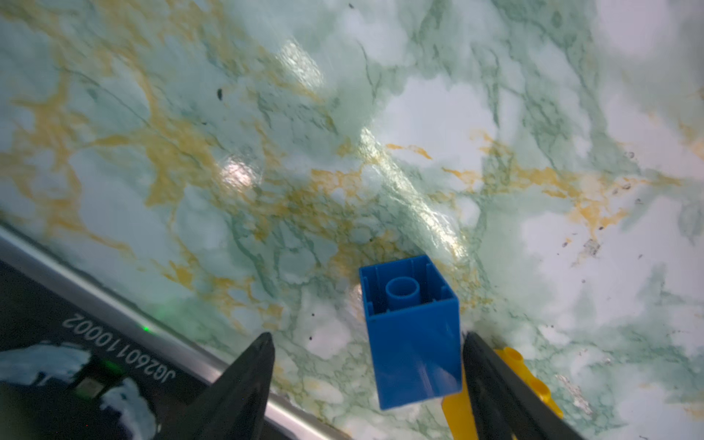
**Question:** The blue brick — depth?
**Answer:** 4in

